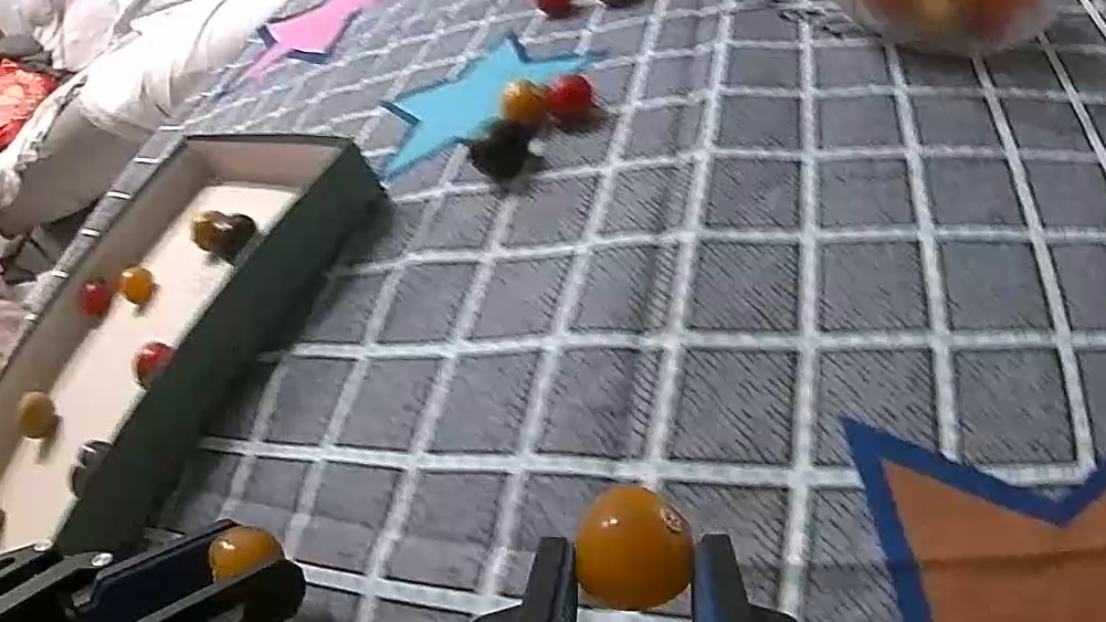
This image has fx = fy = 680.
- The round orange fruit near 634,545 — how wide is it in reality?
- Close to 2.1cm.
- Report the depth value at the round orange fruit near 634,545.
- Maybe 11.5cm.
